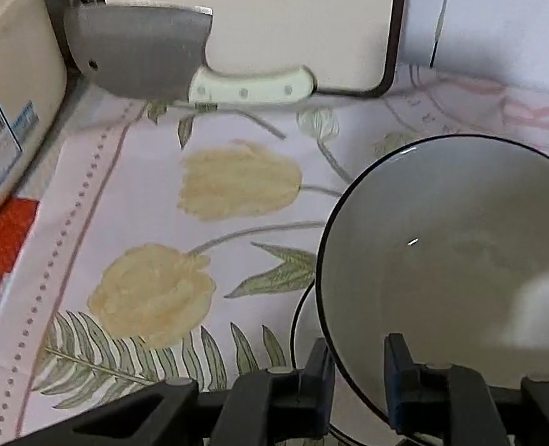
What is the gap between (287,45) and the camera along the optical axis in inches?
15.33

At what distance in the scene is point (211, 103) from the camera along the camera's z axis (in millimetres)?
416

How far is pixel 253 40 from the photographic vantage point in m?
0.392

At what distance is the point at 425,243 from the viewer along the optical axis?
0.173 metres

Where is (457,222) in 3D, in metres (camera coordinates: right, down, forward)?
(0.072, -0.001, 0.175)

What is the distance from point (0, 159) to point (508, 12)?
0.467 meters

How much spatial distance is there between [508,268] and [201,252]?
0.218 metres

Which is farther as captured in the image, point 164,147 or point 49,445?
point 164,147

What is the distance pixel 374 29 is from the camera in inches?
14.19

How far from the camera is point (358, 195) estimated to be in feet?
0.523

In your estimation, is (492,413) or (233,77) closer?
(492,413)

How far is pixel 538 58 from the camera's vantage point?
0.393 m

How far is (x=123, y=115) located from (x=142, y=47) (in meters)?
0.067

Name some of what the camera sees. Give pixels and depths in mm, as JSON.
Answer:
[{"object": "steel cleaver", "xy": [144, 50], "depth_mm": 402}, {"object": "flowered cloth", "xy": [151, 204], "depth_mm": 360}]

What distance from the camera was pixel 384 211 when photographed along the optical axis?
16.5 cm

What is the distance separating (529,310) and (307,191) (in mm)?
214

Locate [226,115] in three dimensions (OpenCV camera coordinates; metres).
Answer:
(-0.044, -0.095, 0.405)
